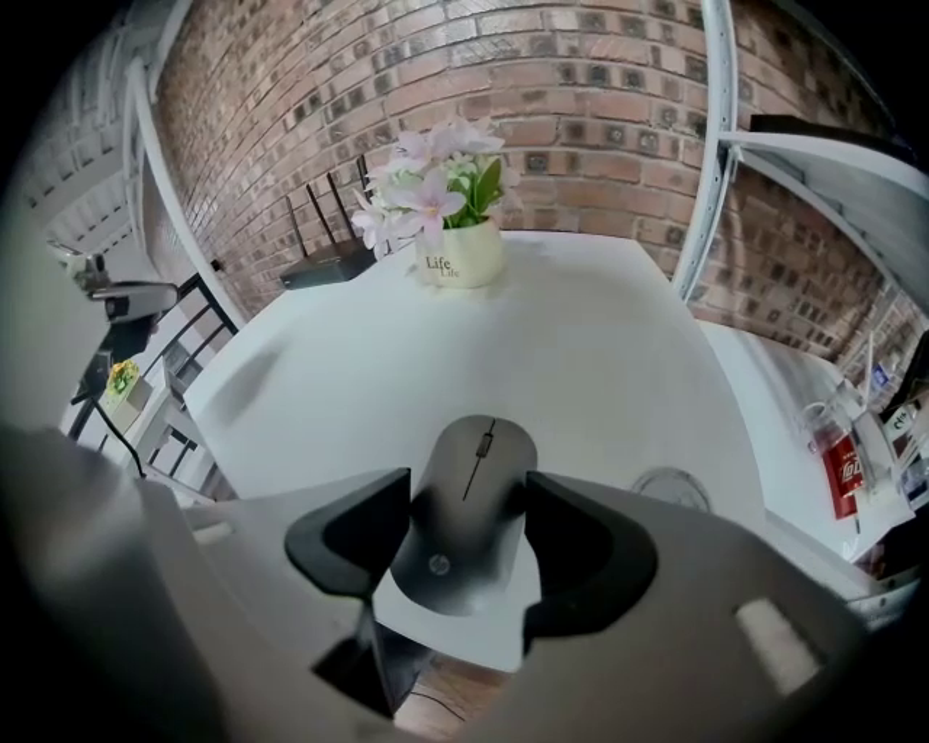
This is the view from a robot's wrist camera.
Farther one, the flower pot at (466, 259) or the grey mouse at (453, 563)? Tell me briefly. The flower pot lies farther out.
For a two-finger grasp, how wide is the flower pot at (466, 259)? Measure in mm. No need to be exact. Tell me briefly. Just about 74 mm.
